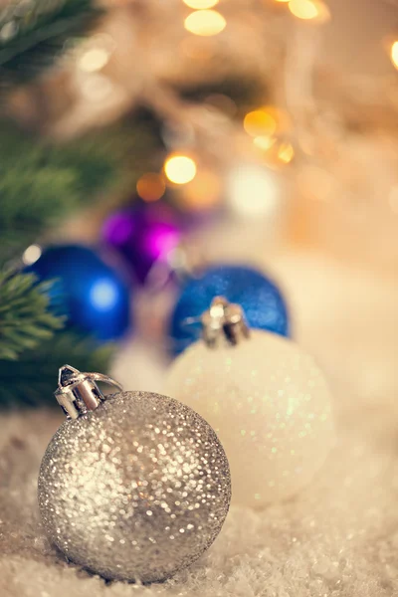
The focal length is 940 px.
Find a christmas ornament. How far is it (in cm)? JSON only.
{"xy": [131, 481], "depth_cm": 31.4}
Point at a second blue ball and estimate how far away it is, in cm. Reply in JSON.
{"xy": [234, 291], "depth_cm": 47.0}
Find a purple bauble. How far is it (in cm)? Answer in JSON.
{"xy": [143, 238], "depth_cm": 59.0}
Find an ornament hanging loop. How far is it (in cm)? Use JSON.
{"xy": [80, 391], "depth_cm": 32.8}
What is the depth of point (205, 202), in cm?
66.8
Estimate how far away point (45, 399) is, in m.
0.417
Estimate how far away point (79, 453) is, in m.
0.320
